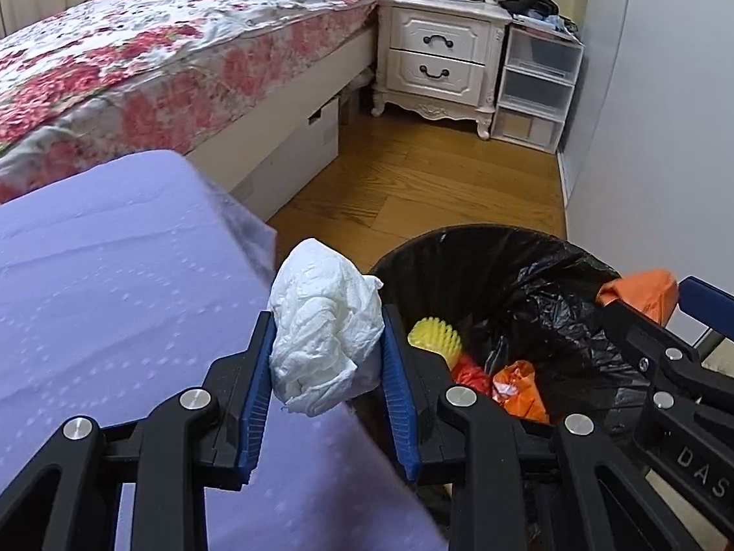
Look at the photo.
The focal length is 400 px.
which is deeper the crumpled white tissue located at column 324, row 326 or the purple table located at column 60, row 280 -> purple table
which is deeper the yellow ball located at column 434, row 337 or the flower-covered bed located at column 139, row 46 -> flower-covered bed
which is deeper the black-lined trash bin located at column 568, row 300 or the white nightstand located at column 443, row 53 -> white nightstand
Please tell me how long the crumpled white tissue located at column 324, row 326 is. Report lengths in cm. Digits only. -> 4.8
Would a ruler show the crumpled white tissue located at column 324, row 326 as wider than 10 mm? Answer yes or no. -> yes
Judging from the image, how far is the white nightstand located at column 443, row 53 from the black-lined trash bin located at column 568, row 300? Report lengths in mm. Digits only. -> 1382
